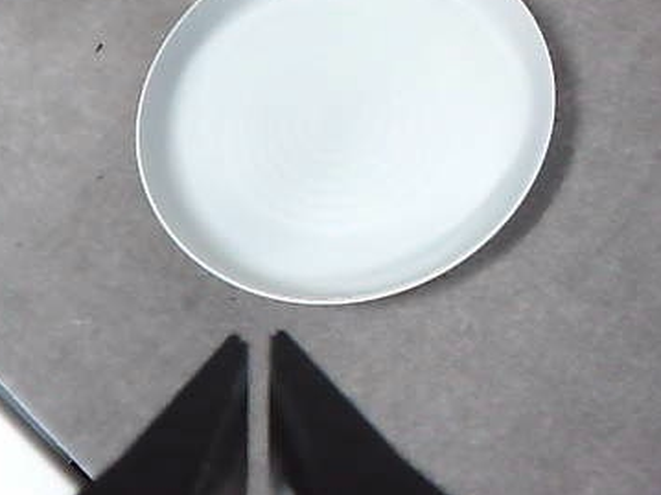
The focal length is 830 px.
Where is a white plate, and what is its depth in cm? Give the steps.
Pixel: (347, 109)
Endpoints: (155, 212), (534, 23)
Size in the image = sqrt((534 - 155)^2 + (212 - 23)^2) = 424 px
True size: about 18.5 cm
Distance from the camera = focal length * true size / size in the image = 830 * 18.5 / 424 = 36.2 cm
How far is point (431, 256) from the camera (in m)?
0.337
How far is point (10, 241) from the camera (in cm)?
40.3
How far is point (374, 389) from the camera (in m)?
0.329
